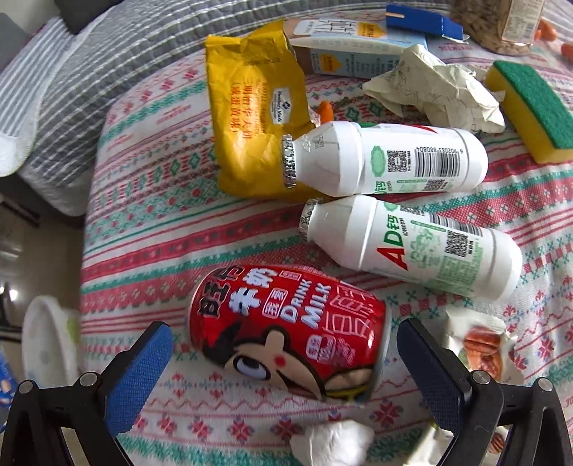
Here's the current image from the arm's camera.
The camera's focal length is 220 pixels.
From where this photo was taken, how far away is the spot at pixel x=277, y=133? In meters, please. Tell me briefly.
The distance from the camera to the spot at pixel x=277, y=133 is 0.128m.

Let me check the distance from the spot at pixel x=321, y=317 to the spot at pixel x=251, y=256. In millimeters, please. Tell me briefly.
The Euclidean distance from the spot at pixel x=321, y=317 to the spot at pixel x=251, y=256 measures 61mm.

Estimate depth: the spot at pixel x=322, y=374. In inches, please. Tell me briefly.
The distance from the camera to the spot at pixel x=322, y=374 is 3.0in.

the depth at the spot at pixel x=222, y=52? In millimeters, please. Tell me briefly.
The range from the camera to the spot at pixel x=222, y=52 is 114mm.

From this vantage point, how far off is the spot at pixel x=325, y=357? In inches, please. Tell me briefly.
The spot at pixel x=325, y=357 sits 3.0in from the camera.

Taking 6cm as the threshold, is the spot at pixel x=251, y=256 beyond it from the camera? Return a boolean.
true

